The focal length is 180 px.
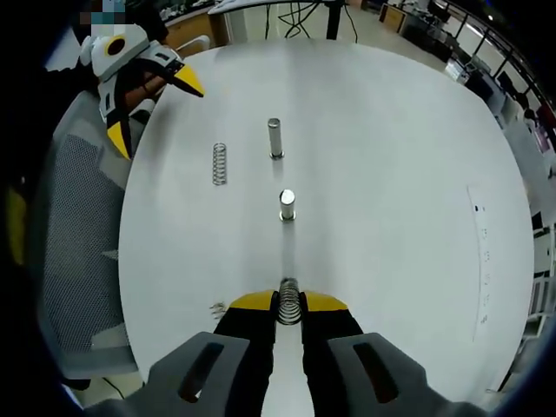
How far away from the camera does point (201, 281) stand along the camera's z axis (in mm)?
175

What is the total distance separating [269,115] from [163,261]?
0.24 m

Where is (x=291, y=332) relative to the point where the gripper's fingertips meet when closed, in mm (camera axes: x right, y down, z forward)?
(3, 61, 34)

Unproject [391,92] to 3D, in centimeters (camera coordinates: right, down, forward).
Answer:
(20.4, -23.0, 25.5)

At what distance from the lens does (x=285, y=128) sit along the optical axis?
225mm

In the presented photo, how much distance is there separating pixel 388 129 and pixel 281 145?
17.5 centimetres

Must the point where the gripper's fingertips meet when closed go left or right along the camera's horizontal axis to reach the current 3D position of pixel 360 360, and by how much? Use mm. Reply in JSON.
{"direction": "right", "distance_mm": 21}

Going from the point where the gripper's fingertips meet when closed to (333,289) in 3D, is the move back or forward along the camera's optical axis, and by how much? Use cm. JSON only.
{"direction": "forward", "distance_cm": 4.6}

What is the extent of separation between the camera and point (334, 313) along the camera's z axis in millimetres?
79

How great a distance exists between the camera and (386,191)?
199mm

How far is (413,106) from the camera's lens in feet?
0.81

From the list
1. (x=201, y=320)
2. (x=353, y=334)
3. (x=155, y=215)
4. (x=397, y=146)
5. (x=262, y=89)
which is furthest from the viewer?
(x=262, y=89)

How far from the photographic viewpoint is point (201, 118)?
237 mm

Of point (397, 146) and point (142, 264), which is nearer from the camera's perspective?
point (142, 264)

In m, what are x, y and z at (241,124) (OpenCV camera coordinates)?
(-0.059, -0.121, 0.229)

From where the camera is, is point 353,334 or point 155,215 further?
point 155,215

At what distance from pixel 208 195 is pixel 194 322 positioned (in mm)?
150

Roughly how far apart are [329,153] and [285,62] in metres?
0.24

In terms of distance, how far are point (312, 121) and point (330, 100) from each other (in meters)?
0.06

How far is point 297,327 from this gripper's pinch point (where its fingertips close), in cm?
6.7

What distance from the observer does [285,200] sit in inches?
5.37

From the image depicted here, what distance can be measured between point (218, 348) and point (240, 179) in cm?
18.1

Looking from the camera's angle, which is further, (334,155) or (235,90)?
(235,90)

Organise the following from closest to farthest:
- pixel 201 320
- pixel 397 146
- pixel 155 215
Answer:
pixel 201 320 → pixel 155 215 → pixel 397 146

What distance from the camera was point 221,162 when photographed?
0.697 feet

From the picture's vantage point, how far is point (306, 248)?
18.4 cm

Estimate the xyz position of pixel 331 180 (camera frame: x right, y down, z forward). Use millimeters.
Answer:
(53, -36, 204)
